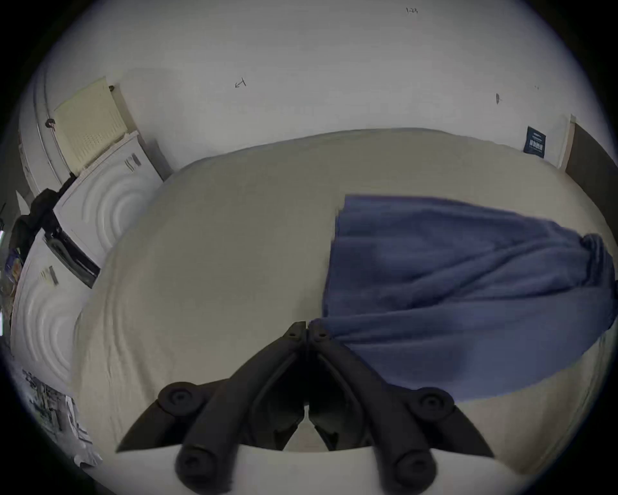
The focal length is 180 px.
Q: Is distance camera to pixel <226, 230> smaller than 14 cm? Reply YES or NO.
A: NO.
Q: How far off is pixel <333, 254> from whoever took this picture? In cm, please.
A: Roughly 19.5 cm from the viewpoint.
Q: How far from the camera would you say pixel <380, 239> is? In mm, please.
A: 196 mm or so.
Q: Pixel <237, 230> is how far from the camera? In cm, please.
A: It's roughly 26.2 cm from the lens.
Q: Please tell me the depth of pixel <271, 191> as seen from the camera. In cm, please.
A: Close to 31.7 cm.
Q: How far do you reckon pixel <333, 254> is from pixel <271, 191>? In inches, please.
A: About 7.5 in apart.
